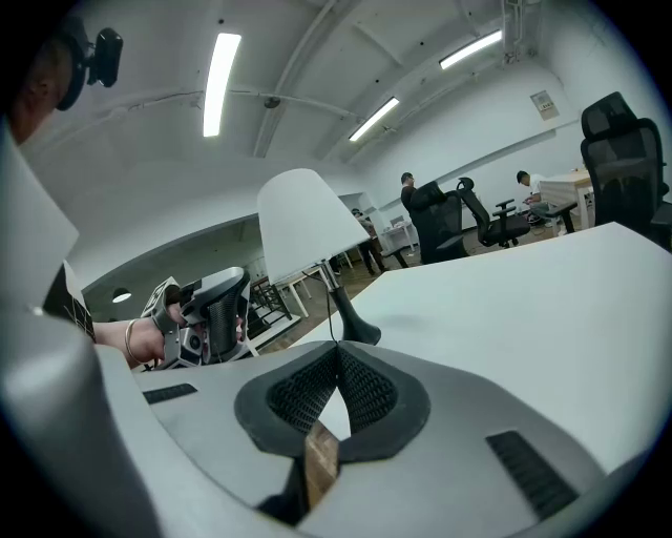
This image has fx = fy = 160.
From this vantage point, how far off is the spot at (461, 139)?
roughly 227 centimeters

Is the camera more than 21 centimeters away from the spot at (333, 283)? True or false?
true

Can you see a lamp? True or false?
true

